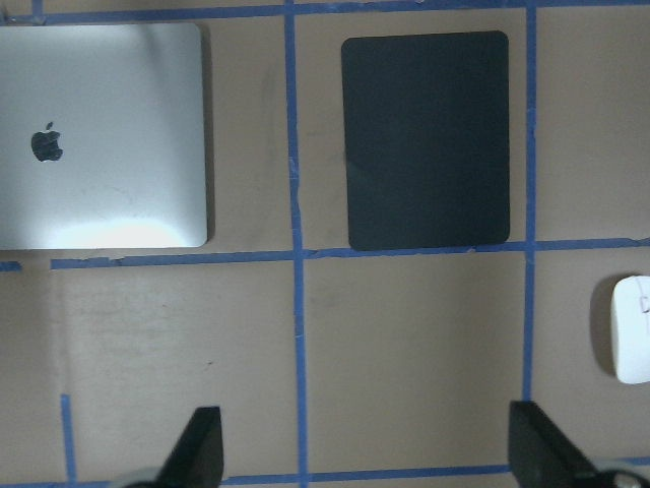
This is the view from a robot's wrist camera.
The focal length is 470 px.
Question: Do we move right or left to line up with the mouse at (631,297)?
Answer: Right

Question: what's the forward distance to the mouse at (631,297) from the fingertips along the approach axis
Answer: 32.2 centimeters

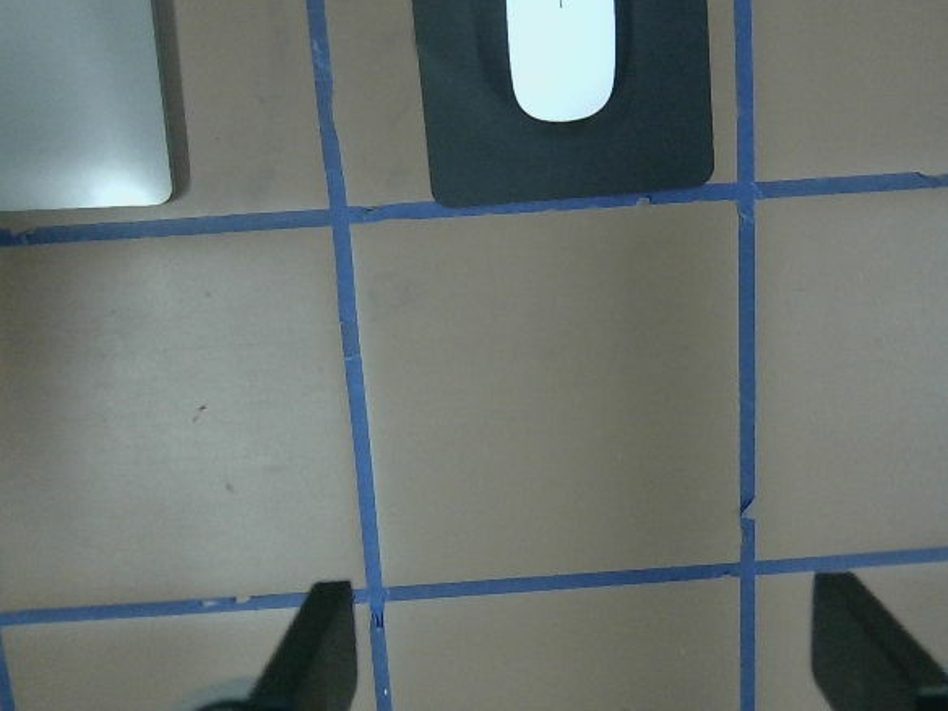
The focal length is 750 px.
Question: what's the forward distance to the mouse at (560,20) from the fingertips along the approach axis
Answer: 26.1 centimeters

